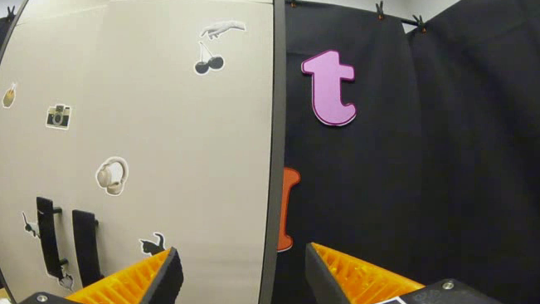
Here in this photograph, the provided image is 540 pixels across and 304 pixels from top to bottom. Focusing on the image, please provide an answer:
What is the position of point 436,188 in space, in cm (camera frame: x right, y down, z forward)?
(61.1, 16.5, 83.0)

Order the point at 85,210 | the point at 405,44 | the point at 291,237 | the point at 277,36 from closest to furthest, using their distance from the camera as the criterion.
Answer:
1. the point at 85,210
2. the point at 277,36
3. the point at 291,237
4. the point at 405,44

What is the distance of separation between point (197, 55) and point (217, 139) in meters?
0.134

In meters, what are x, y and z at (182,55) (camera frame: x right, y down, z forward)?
(-0.116, -0.147, 0.323)

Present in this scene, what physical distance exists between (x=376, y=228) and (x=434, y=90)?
2.033ft

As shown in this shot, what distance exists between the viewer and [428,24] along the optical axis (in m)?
0.895

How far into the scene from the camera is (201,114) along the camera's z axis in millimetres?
325

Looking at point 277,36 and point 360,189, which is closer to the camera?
point 277,36

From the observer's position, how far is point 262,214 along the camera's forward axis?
0.343 m

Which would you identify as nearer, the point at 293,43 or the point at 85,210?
the point at 85,210

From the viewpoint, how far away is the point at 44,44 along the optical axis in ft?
0.998

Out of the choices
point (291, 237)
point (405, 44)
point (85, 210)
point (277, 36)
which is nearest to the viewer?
point (85, 210)

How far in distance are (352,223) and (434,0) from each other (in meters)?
1.758

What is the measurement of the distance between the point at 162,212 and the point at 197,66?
219 millimetres

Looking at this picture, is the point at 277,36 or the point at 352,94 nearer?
the point at 277,36

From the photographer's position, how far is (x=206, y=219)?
0.319 m

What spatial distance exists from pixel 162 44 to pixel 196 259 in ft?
1.092

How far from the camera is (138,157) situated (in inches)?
11.70

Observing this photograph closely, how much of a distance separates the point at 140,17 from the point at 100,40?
0.073 metres

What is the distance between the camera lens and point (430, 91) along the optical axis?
893 millimetres

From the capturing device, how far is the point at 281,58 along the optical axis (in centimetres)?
36.9

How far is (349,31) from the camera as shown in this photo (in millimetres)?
933

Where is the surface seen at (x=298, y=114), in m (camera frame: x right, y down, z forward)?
(0.094, -0.139, 0.862)
